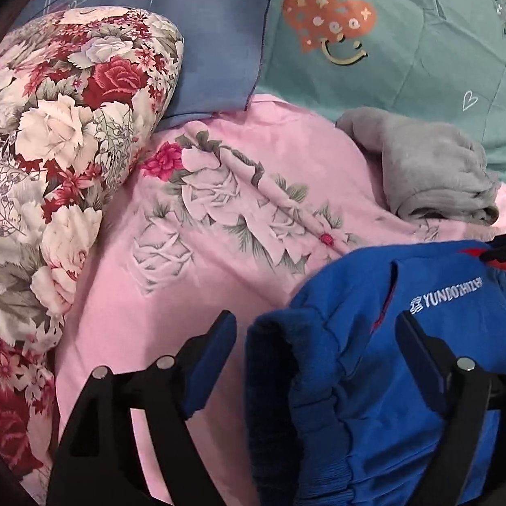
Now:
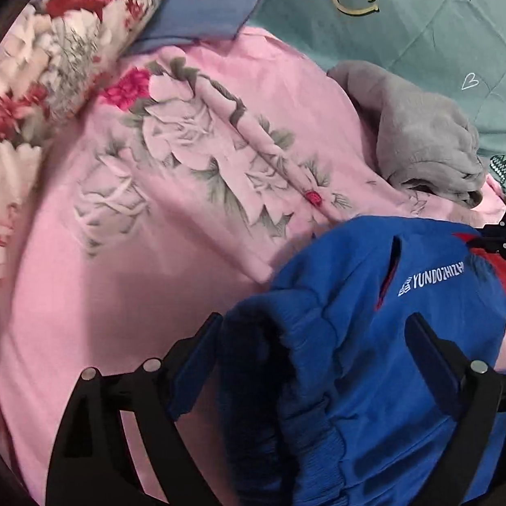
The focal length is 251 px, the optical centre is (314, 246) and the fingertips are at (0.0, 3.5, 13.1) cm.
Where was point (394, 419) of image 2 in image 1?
[407, 425]
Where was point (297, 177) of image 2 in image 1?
[311, 224]
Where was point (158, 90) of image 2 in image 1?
[190, 162]
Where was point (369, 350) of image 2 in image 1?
[377, 361]
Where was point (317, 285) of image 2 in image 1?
[320, 304]
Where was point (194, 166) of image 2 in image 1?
[226, 223]
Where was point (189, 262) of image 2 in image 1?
[226, 296]
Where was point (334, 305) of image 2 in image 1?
[334, 318]
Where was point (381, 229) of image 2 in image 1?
[378, 257]
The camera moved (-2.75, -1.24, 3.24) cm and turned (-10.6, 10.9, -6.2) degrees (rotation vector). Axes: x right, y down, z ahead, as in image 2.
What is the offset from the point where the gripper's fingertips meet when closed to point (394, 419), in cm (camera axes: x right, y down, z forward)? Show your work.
In image 1: (407, 425)
Lens distortion: large, but it has little effect on this depth
Corrected for the turn = (407, 425) rotated by (10.6, -10.9, 6.2) degrees = (335, 362)
Shift in x = 335 − 394 = -59 px
Pixels from centre = 335 − 314 = 21 px
Depth = (focal length × move right − pixels from centre × move ahead) / shift = (251 × (-2.75) − 21 × 3.24) / (-59) = (-690.25 − 68.04) / (-59) = -758.29 / (-59) = 12.9 cm
Right of the camera ≈ 5.2 cm
Down from the camera ≈ 11.3 cm
From the fingertips = (right, down, depth) − fingertips = (5.2, 11.3, 12.9) − (0.0, 3.5, 13.1) = (5.2, 7.8, -0.2) cm
If I closed now, would that point be between the fingertips? no
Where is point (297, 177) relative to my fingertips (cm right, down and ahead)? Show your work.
In image 1: (311, 224)
Lens distortion: small
Corrected for the turn = (311, 224) rotated by (10.6, -10.9, 6.2) degrees = (267, 172)
Shift in x = 267 − 297 = -30 px
Pixels from centre = 267 − 314 = -47 px
Depth = (focal length × move right − pixels from centre × move ahead) / shift = (251 × (-2.75) − (-47) × 3.24) / (-30) = (-690.25 − (-152.28)) / (-30) = -537.97 / (-30) = 17.9 cm
Right of the camera = (x − centre x) × depth / focal length = (297 − 314) × 17.9 / 251 = -1.2 cm
Down from the camera = (y − centre y) × depth / focal length = (177 − 246) × 17.9 / 251 = -4.9 cm
From the fingertips = (right, down, depth) − fingertips = (-1.2, -4.9, 17.9) − (0.0, 3.5, 13.1) = (-1.2, -8.4, 4.8) cm
If I closed now, would that point be between the fingertips? no
